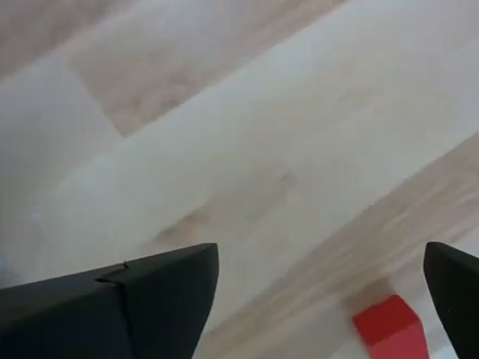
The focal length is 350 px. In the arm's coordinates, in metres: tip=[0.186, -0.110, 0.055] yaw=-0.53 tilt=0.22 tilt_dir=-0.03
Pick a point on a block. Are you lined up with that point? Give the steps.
Block: at (387, 324)
Spot straight below the gripper: (285, 203)
Error right in the image ≈ 0.053 m
Error up in the image ≈ -0.066 m
Image right, in the arm's axes = (cos(yaw), sin(yaw)) = (cos(-0.53), sin(-0.53)) = (0.863, -0.506)
Image up, in the arm's axes = (-sin(yaw), cos(yaw)) = (0.506, 0.863)
Move = error right * image right + error up * image up = 0.053 * (0.863, -0.506) + (-0.066) * (0.506, 0.863) = (0.012, -0.084) m
Goal = tip + move = (0.186, -0.110) + (0.012, -0.084) = (0.198, -0.194) m
Length of the move = sqrt(0.012^2 + (-0.084)^2) = 0.085 m
Lined up (within 0.02 m)? 0.085 >= 0.02, so no
